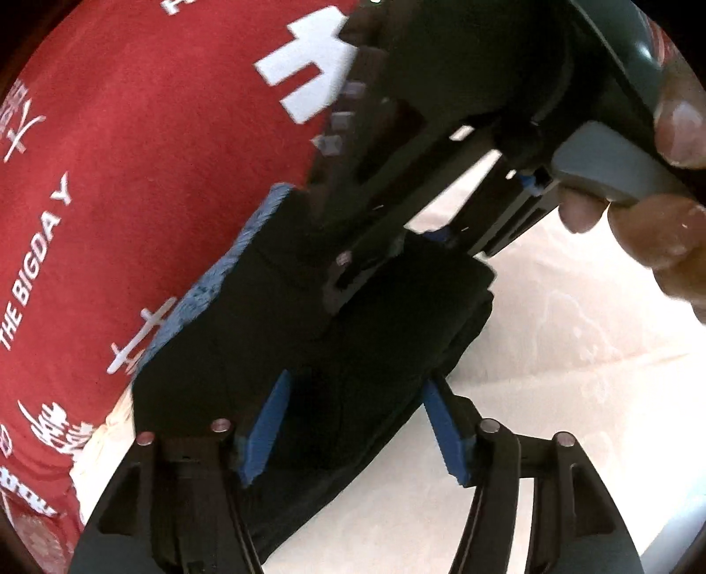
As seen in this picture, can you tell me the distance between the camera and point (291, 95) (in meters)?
0.20

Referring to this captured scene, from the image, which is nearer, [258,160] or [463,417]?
[463,417]

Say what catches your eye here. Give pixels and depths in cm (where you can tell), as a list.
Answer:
- red shirt [133,177]
- blue-grey band [212,283]
- pale peach cloth [574,353]: 11.7 cm
- pants [353,345]

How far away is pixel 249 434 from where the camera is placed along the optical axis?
7.2 cm

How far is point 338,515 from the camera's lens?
0.439 ft

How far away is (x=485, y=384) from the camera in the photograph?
0.14 metres

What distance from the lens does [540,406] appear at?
116 mm

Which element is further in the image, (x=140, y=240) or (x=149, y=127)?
(x=140, y=240)

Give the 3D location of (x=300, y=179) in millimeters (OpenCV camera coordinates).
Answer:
(-55, -125, 257)

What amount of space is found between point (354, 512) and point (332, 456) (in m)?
0.06

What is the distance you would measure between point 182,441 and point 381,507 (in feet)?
0.40

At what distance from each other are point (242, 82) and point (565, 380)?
0.33 m

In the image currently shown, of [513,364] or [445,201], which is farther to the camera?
[445,201]

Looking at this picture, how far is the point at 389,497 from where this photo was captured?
0.13 metres

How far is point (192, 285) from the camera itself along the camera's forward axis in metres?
0.26

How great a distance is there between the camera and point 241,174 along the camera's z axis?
22.6cm

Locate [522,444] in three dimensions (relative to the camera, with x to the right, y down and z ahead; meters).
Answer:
(0.054, 0.046, 0.066)

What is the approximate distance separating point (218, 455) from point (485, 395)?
0.13 m
